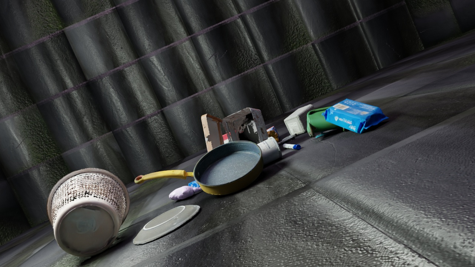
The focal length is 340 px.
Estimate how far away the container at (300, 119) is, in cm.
138.9
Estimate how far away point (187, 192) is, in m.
1.073
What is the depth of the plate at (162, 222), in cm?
84.0
